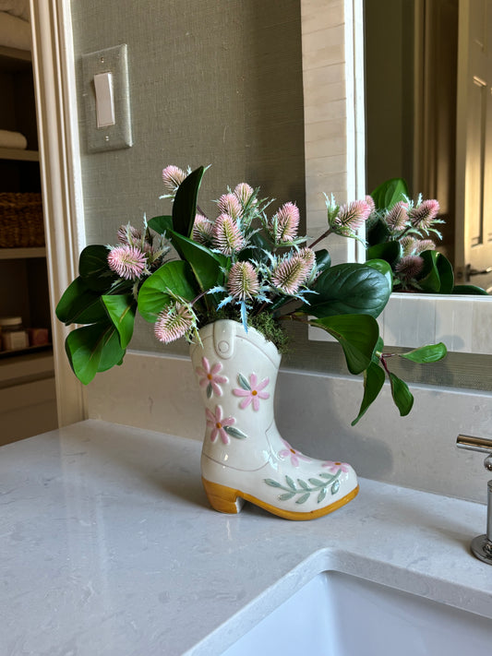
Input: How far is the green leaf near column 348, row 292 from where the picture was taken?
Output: 78.3 centimeters or so.
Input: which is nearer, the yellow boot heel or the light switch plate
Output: I'd say the yellow boot heel.
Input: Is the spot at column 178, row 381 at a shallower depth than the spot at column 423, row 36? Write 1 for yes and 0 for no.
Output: 0
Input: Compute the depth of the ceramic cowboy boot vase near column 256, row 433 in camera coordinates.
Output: It's about 82.0 centimeters away.
